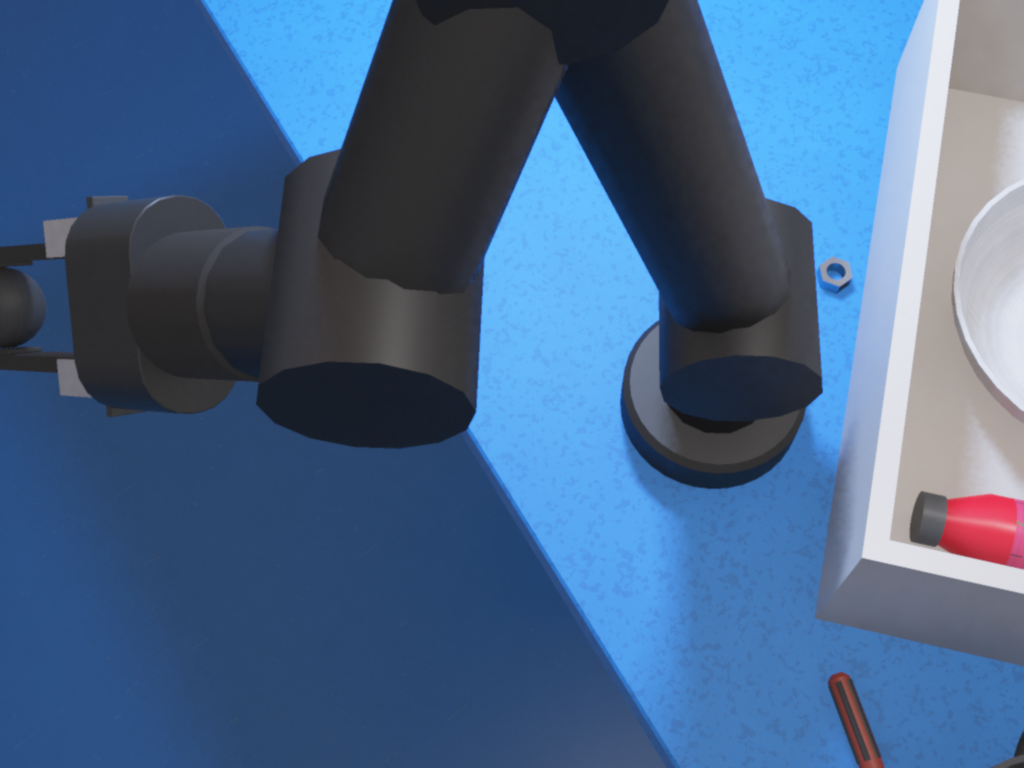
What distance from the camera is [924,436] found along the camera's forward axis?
31.58 inches

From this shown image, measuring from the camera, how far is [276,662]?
5.172 ft

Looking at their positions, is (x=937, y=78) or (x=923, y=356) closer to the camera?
(x=937, y=78)

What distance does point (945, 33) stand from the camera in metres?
0.782

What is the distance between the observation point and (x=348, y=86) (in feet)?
3.013

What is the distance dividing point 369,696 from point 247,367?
107.9 centimetres

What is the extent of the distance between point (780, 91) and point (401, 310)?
0.521 metres

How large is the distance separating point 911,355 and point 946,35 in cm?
21.5

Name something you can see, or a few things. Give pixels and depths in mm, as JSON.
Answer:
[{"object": "nut", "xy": [836, 267], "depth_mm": 849}]

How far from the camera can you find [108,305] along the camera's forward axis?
602 millimetres

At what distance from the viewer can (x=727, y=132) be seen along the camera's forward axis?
1.752ft

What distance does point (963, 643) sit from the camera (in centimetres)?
73.6

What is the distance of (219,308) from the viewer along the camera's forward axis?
536 millimetres

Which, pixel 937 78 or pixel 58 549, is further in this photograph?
pixel 58 549

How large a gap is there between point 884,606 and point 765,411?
0.406 feet

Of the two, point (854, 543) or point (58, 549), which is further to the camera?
point (58, 549)

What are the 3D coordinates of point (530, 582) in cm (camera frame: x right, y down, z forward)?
(2.3, 24.2, 161.3)

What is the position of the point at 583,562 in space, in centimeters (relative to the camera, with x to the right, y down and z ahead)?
(4.2, 10.5, 77.5)
